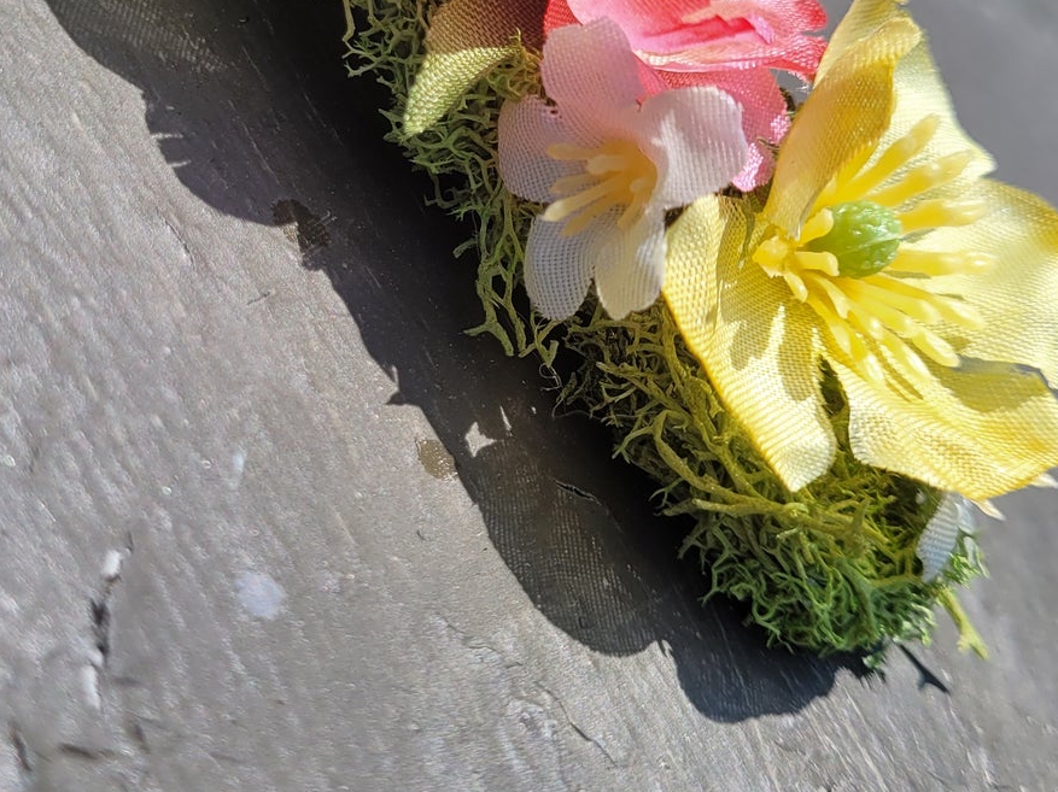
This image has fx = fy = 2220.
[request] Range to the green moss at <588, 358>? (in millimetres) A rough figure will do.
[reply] 145
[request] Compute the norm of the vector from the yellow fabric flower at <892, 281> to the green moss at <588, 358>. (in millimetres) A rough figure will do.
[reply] 20
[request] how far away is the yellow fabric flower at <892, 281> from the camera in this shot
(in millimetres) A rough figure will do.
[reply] 144
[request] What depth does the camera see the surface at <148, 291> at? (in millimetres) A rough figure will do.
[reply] 132
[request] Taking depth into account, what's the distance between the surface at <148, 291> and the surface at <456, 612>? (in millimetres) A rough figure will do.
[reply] 27
